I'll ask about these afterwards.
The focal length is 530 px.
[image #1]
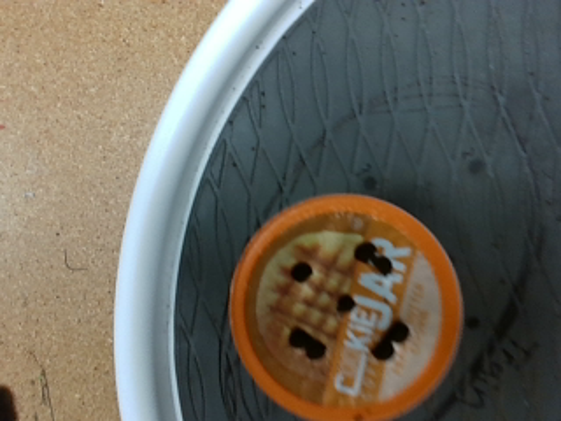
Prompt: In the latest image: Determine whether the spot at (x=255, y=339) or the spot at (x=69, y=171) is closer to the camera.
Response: The spot at (x=255, y=339).

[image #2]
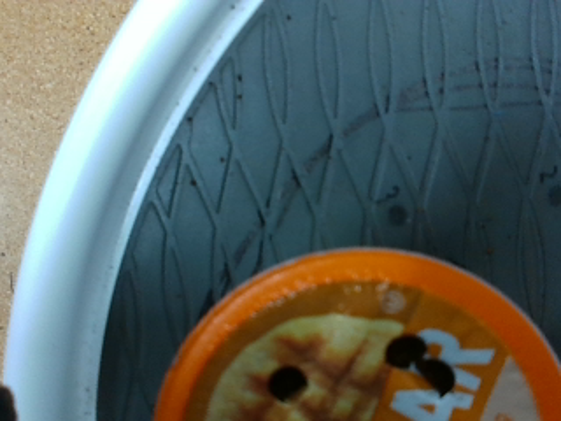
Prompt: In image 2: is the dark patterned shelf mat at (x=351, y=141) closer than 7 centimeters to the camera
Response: no

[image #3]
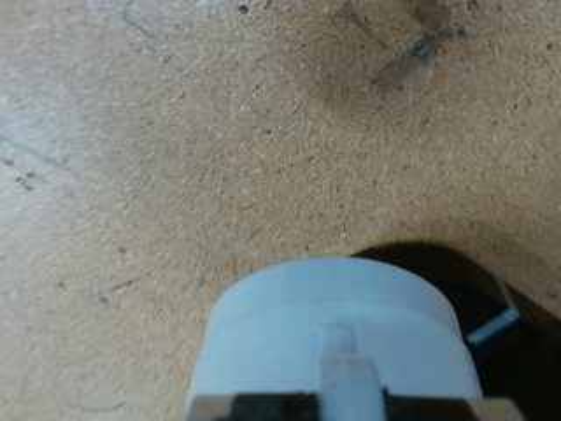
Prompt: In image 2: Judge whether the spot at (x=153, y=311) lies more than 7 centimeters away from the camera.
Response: yes

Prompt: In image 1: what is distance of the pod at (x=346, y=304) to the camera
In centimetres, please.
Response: About 12 centimeters.

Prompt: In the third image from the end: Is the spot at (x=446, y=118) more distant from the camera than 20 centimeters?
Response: no

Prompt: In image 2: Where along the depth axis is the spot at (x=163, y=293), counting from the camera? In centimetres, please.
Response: About 11 centimeters from the camera.

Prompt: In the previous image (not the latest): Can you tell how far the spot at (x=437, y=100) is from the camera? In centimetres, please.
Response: 10 centimeters from the camera.

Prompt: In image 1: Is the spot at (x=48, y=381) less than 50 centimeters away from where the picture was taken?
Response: yes

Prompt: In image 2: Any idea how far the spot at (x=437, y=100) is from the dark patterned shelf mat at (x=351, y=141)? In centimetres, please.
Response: Looks like 2 centimeters.

